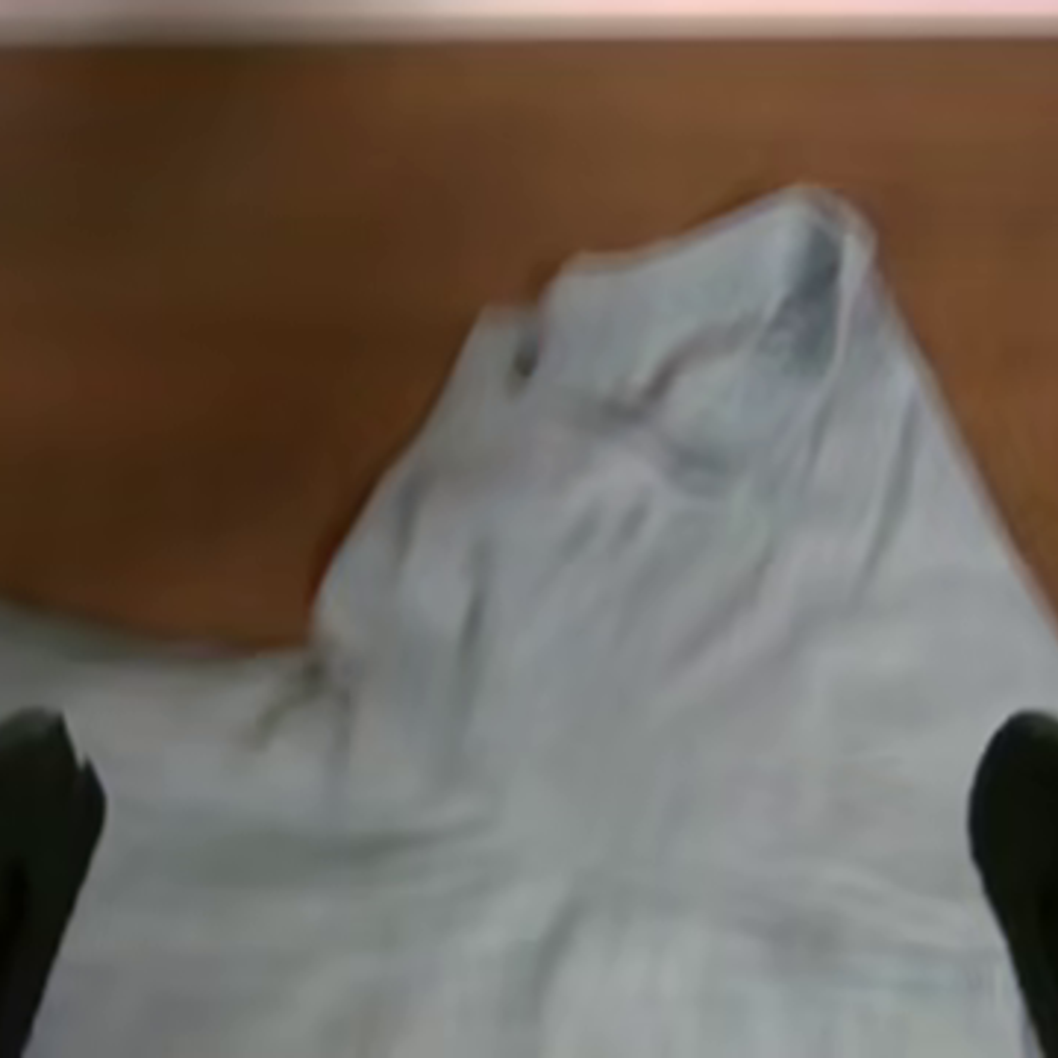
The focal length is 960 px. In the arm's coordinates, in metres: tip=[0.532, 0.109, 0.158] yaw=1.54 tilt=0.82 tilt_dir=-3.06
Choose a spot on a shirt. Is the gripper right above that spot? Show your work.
Shirt: pixel (656, 559)
Spot straight below the gripper: (601, 900)
Offset right in the picture ≈ 0.018 m
Offset up in the picture ≈ 0.089 m
Picture right, in the arm's axes = (cos(yaw), sin(yaw)) = (cos(1.54), sin(1.54)) = (0.031, 1.000)
Picture up, in the arm's axes = (-sin(yaw), cos(yaw)) = (-1.000, 0.031)
Move = offset right × picture right + offset up × picture up = 0.018 × (0.031, 1.000) + 0.089 × (-1.000, 0.031) = (-0.088, 0.021) m
New position = tip + move = (0.532, 0.109) + (-0.088, 0.021) = (0.444, 0.130) m
Distance to move = √((-0.088)² + 0.021²) = 0.090 m
Lined up (within 0.02 m)? 0.090 ≥ 0.02, so no
